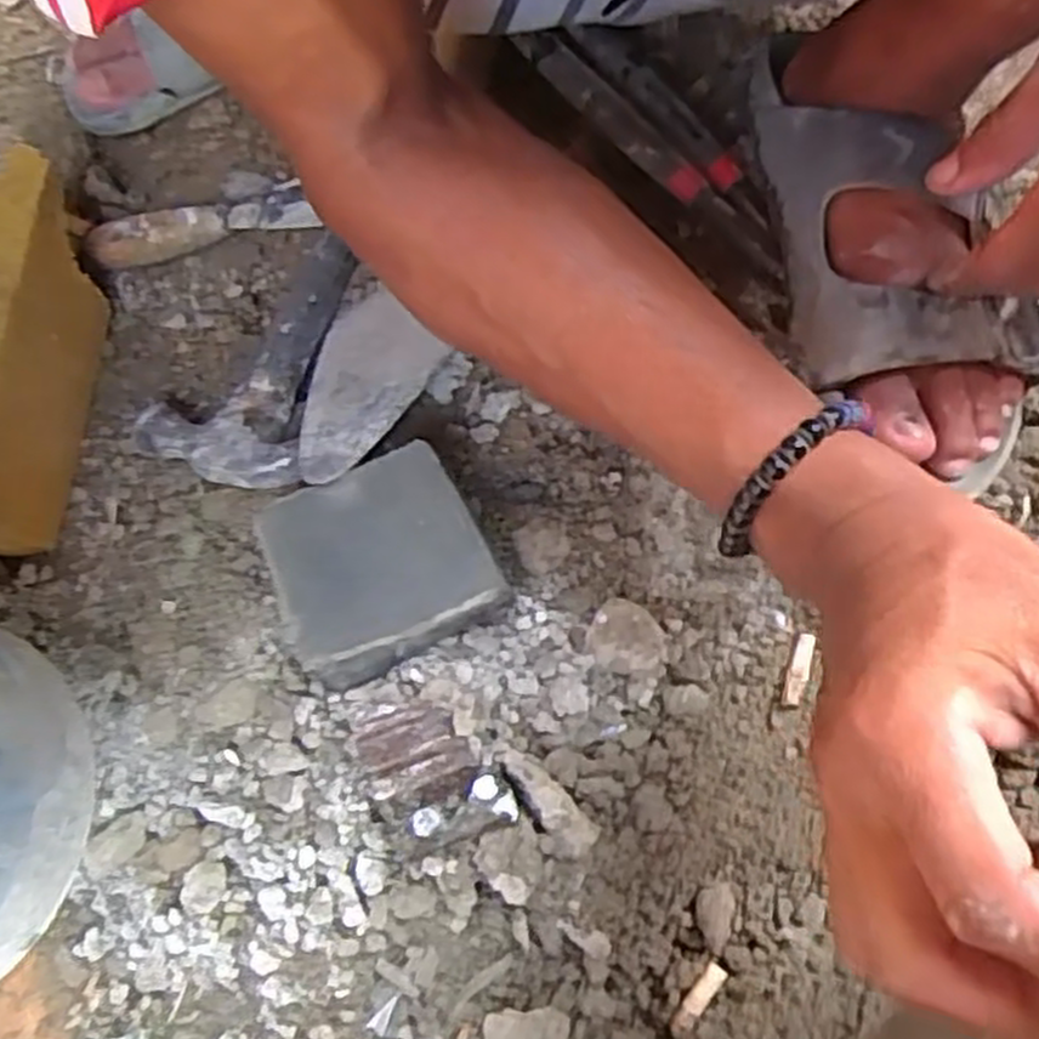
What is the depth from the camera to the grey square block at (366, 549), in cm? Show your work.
Edge pixels: (284, 635), (481, 530)
Physical span across the view ≈ 9.5 cm
Apparent span = √((481 − 284)² + (635 − 530)²) = 223 px
Focal length ≈ 970 px
Distance = focal length × physical span / apparent span = 970 × 9.5 / 223 = 41.3 cm
